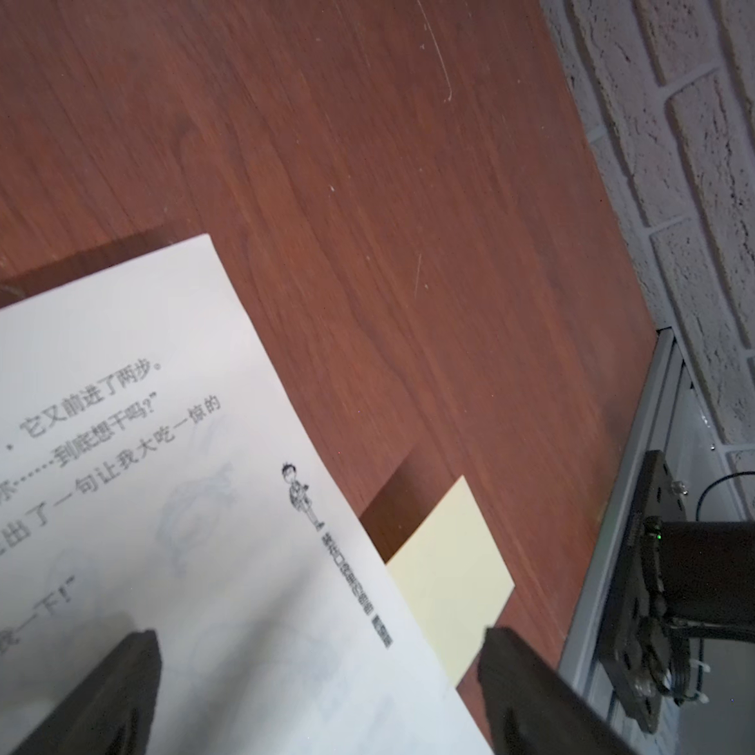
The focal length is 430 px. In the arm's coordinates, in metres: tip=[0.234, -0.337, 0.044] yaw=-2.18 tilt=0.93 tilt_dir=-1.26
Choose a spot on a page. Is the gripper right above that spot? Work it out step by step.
Page: at (51, 481)
Where the gripper would land: (250, 607)
Error right in the picture ≈ -0.051 m
Error up in the picture ≈ 0.031 m
Picture right, in the arm's axes = (cos(yaw), sin(yaw)) = (cos(-2.18), sin(-2.18)) = (-0.572, -0.820)
Picture up, in the arm's axes = (-sin(yaw), cos(yaw)) = (0.820, -0.572)
Move = error right × picture right + error up × picture up = -0.051 × (-0.572, -0.820) + 0.031 × (0.820, -0.572) = (0.055, 0.024) m
Goal = tip + move = (0.234, -0.337) + (0.055, 0.024) = (0.289, -0.313) m
Length of the move = √(0.055² + 0.024²) = 0.060 m
Lined up (within 0.02 m)? 0.060 ≥ 0.02, so no
